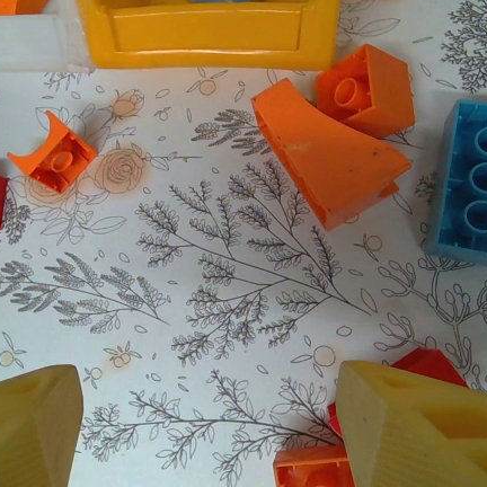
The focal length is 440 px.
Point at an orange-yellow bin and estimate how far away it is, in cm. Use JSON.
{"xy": [141, 24], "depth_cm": 20.9}
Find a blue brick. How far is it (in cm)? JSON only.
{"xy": [483, 202], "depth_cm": 17.0}
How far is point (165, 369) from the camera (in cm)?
20.6
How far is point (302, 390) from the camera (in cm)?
19.0
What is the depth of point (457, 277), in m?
0.186
